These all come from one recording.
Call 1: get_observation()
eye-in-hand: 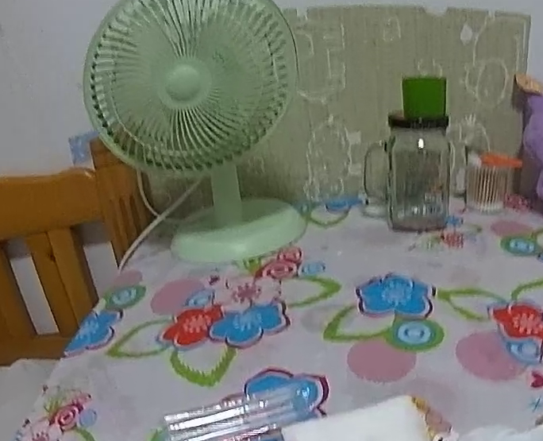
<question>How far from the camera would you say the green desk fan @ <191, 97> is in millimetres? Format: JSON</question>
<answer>{"answer_mm": 453}</answer>
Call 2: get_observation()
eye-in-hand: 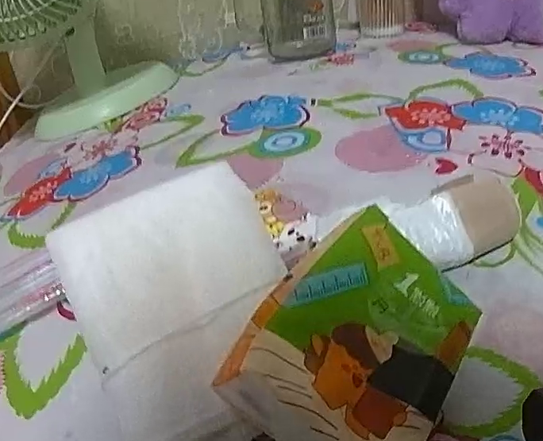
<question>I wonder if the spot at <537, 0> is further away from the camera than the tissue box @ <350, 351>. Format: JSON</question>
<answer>{"answer": true}</answer>
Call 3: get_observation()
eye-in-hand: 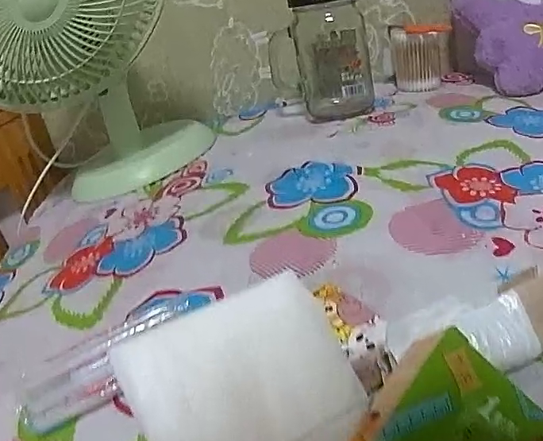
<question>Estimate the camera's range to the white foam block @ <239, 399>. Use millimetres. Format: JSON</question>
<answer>{"answer_mm": 140}</answer>
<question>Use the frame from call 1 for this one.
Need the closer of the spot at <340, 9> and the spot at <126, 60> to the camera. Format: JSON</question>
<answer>{"answer": "spot at <126, 60>"}</answer>
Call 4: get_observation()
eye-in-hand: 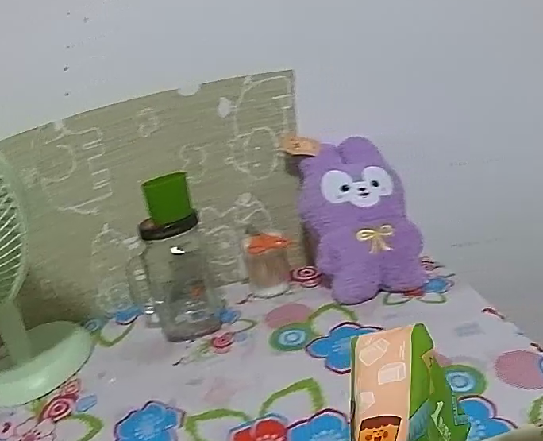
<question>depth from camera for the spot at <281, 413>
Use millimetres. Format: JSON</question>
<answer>{"answer_mm": 402}</answer>
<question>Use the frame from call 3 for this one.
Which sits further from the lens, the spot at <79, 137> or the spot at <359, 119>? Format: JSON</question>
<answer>{"answer": "spot at <79, 137>"}</answer>
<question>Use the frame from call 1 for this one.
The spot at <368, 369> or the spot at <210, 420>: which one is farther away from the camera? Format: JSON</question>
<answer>{"answer": "spot at <368, 369>"}</answer>
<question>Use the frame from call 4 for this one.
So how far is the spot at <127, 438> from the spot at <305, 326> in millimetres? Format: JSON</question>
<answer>{"answer_mm": 234}</answer>
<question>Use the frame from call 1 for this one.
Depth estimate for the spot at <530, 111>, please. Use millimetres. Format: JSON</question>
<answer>{"answer_mm": 604}</answer>
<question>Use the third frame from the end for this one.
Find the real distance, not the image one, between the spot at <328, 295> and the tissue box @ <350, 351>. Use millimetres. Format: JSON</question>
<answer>{"answer_mm": 16}</answer>
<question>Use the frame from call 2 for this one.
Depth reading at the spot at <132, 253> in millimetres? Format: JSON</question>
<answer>{"answer_mm": 153}</answer>
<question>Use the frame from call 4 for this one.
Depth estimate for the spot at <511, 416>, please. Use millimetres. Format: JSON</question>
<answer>{"answer_mm": 335}</answer>
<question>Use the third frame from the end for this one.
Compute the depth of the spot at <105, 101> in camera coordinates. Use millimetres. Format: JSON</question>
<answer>{"answer_mm": 477}</answer>
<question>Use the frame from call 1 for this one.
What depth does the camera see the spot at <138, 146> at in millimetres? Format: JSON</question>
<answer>{"answer_mm": 488}</answer>
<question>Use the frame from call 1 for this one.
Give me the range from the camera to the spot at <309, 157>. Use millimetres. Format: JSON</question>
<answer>{"answer_mm": 701}</answer>
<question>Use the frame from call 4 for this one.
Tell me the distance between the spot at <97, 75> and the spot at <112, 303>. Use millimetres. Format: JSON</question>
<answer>{"answer_mm": 317}</answer>
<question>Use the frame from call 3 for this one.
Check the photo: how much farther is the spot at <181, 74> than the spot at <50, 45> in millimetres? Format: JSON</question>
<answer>{"answer_mm": 243}</answer>
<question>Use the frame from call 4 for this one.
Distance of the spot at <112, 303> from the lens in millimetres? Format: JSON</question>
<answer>{"answer_mm": 685}</answer>
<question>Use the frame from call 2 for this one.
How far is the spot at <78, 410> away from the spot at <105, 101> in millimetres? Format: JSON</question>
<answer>{"answer_mm": 376}</answer>
